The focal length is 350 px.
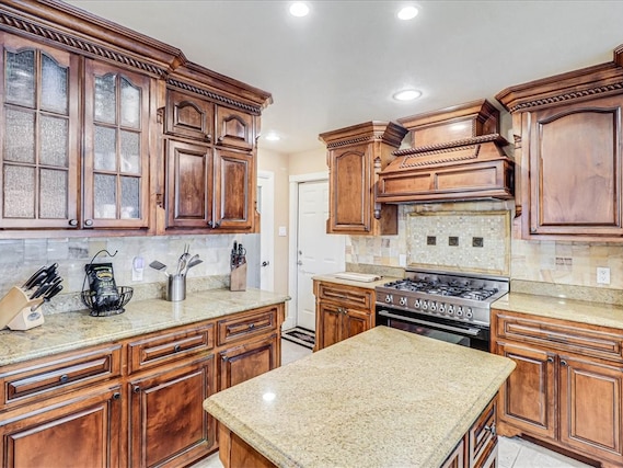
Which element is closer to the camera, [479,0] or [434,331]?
[479,0]

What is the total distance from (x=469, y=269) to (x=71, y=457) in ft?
9.99

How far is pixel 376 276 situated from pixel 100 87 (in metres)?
2.82

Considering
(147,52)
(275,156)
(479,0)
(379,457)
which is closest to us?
(379,457)

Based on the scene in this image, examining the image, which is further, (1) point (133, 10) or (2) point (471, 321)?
(2) point (471, 321)

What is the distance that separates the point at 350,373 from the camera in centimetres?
132

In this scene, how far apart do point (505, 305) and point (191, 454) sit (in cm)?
224

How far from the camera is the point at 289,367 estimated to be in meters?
1.37

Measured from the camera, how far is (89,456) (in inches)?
64.6

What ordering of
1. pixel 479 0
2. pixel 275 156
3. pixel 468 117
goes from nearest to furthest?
1. pixel 479 0
2. pixel 468 117
3. pixel 275 156

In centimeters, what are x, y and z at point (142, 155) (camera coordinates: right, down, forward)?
(-101, -47, 208)

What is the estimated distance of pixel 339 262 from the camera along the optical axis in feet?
14.0

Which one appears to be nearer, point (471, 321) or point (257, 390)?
point (257, 390)

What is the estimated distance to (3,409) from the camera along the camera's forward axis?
141 cm

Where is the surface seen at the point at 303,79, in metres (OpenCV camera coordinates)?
(-0.05, -1.06, 2.40)

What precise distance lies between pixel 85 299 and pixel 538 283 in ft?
10.6

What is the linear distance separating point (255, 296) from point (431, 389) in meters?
1.64

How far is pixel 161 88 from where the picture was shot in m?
2.13

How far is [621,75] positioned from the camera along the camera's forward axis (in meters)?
2.17

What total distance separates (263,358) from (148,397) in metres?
0.82

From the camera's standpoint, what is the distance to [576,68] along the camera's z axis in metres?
2.24

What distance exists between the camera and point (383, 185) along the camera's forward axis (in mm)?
3321

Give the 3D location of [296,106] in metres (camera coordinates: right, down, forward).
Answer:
(-0.13, -1.07, 2.95)
